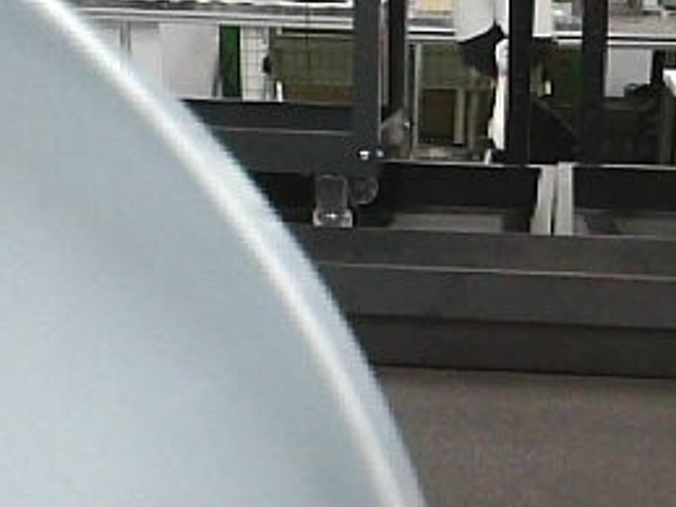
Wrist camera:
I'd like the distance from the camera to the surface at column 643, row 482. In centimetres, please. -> Around 81 cm.
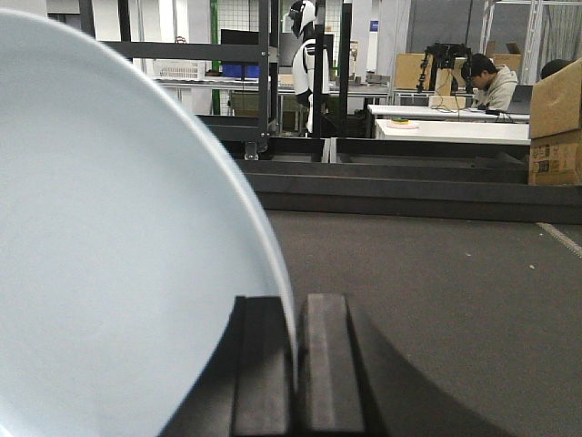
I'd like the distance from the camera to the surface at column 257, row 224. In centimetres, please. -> Around 11 cm.
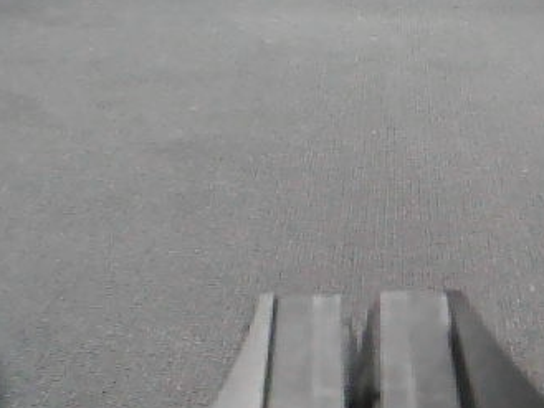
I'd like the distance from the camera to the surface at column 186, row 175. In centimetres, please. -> Around 50 cm.
